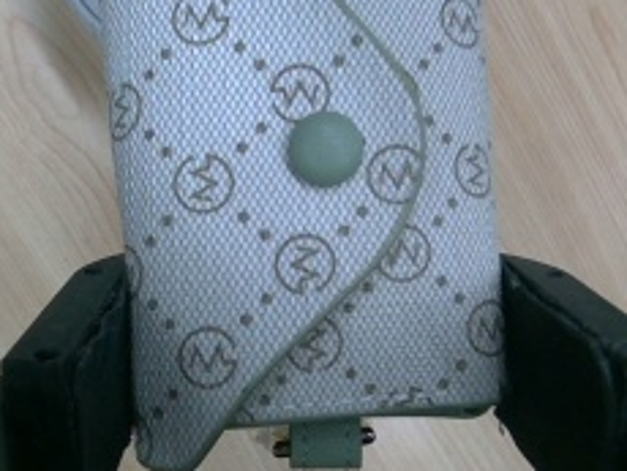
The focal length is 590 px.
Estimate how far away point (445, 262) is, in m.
0.08
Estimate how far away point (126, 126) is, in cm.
8.3
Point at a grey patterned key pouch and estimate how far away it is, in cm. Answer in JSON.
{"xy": [293, 36], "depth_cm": 8.1}
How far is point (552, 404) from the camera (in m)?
0.08
